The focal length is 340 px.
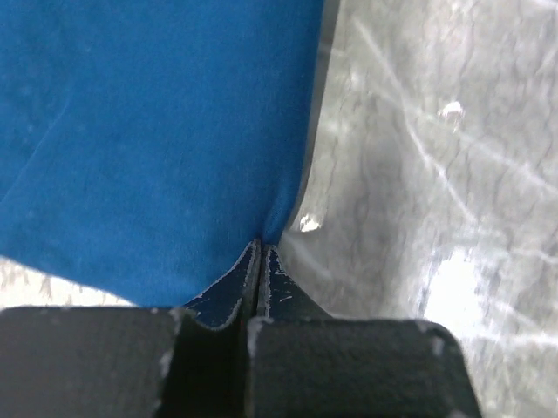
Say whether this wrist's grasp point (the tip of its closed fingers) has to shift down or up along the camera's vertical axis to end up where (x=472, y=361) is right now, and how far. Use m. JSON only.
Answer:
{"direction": "down", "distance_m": 0.042}

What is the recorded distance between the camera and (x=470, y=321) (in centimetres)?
13.3

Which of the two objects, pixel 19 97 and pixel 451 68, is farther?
pixel 19 97

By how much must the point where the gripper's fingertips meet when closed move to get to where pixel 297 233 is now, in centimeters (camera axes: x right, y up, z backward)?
(1.5, 0.8, -0.3)

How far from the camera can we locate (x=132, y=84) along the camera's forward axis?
163 mm

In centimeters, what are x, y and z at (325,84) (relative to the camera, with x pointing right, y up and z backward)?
(2.0, 5.4, -14.3)

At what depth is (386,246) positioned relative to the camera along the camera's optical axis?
0.14 meters

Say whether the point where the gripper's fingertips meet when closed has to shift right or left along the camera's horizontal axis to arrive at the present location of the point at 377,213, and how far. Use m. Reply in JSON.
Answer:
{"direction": "right", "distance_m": 0.047}

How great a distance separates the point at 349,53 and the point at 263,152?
0.177ft

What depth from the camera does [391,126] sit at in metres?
0.14

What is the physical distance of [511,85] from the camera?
0.12 meters

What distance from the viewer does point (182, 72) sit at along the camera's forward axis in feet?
0.51

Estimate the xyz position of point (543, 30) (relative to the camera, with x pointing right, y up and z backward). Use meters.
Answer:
(0.093, 0.063, -0.119)

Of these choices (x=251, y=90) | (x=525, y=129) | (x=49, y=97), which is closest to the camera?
(x=525, y=129)

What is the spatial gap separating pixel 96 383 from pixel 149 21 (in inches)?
6.67

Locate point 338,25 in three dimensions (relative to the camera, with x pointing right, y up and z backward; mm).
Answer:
(25, 77, -140)

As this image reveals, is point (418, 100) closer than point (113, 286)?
Yes

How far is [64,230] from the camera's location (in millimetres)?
181

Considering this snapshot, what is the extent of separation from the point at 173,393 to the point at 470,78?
141 mm

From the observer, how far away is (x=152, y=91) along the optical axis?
16.1 centimetres

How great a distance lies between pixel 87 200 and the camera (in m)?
0.17

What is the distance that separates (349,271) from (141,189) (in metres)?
0.11

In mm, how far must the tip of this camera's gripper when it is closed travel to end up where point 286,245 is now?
11

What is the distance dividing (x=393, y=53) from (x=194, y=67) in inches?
3.38

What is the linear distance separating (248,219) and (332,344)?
0.409ft

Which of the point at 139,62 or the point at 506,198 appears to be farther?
the point at 139,62

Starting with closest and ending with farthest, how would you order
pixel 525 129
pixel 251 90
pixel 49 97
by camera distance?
pixel 525 129 → pixel 251 90 → pixel 49 97
